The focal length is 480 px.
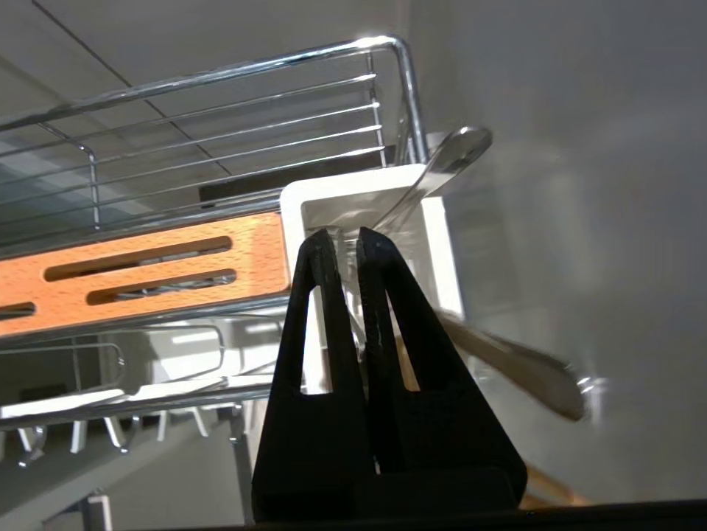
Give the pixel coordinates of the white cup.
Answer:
[432, 220]

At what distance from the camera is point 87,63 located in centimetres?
36.0

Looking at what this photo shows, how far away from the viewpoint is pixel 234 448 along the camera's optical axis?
68.0 cm

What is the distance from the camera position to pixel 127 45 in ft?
1.156

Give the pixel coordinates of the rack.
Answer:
(175,87)

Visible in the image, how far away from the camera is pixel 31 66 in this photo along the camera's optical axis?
0.345 metres

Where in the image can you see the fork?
[507, 358]

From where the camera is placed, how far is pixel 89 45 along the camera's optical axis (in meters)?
0.342

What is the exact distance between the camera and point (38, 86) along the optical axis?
363mm

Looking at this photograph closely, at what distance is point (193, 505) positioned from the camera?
0.543m

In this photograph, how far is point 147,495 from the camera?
45.6 centimetres

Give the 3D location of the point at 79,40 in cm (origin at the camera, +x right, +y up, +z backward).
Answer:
(-20.3, 16.6, -33.6)
